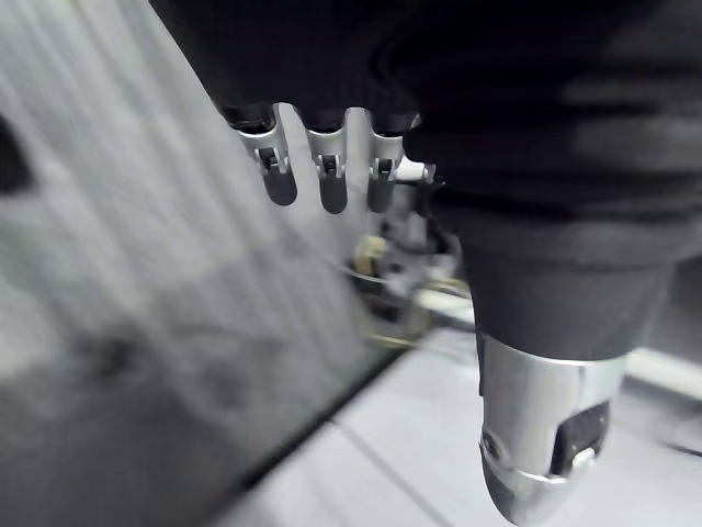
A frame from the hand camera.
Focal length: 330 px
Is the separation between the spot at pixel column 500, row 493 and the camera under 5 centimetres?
No.
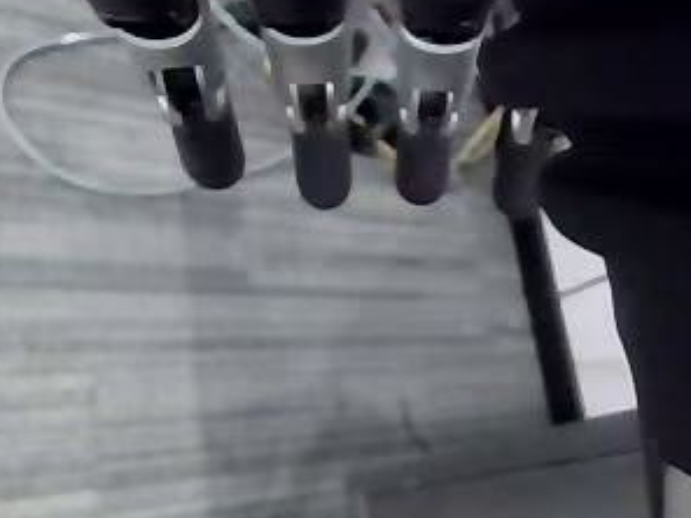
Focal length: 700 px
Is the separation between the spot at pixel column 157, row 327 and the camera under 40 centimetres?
No.
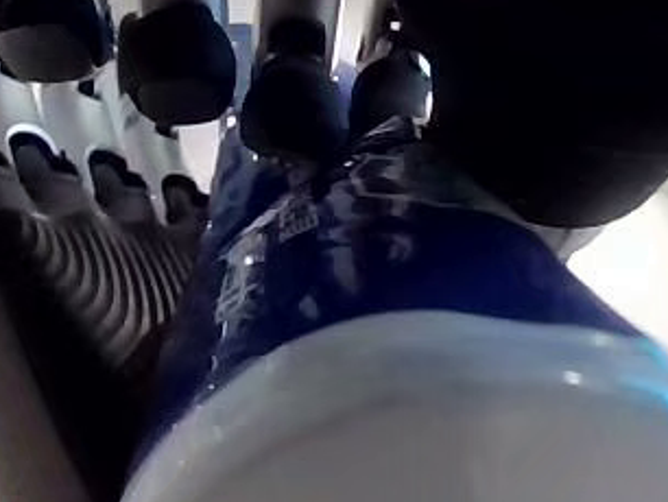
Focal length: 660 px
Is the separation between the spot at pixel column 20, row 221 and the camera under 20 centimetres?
Yes.
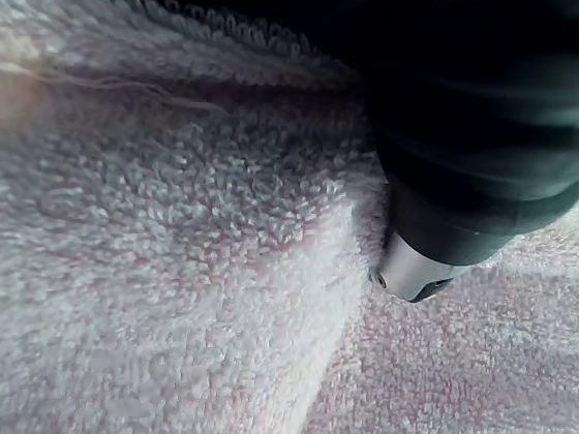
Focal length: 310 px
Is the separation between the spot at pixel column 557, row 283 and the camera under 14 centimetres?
Yes.
